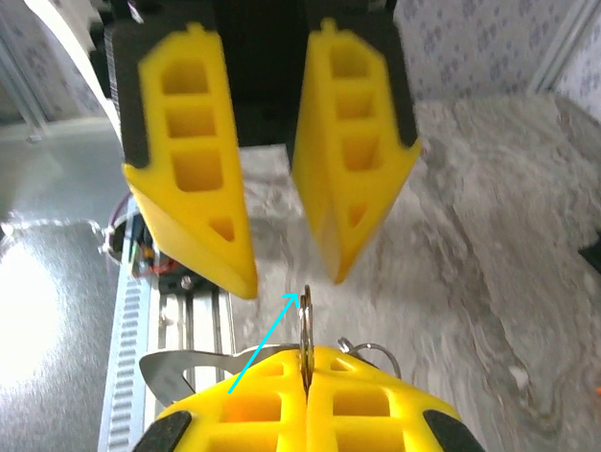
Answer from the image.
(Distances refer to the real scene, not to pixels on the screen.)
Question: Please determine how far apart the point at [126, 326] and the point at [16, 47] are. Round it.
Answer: Straight line: 0.49 m.

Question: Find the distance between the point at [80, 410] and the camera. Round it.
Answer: It's about 0.36 m away.

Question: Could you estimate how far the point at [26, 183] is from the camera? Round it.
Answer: It's about 0.56 m away.

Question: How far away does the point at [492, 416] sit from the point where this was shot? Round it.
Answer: The depth is 0.36 m.

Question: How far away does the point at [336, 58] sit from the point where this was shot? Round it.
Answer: Maybe 0.10 m.

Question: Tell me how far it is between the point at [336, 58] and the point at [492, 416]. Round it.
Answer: Somewhere around 0.39 m.

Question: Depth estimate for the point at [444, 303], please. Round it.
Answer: Close to 0.45 m.

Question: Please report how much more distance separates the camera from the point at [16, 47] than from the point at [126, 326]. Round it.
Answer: Depth difference is 0.16 m.

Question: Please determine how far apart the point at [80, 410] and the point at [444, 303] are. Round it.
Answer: I get 0.41 m.

